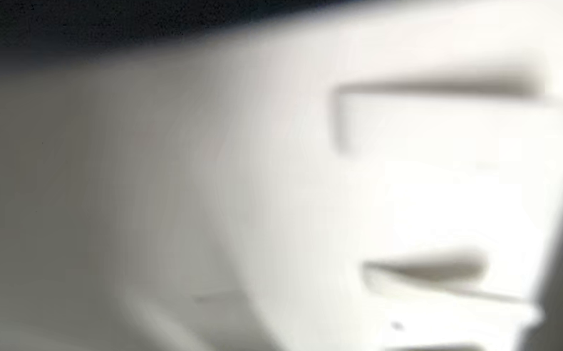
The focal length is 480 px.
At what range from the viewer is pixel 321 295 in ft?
0.250

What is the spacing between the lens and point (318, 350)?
8.9cm

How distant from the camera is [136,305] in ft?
0.255

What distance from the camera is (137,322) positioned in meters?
0.081

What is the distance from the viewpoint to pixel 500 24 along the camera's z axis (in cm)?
4.2
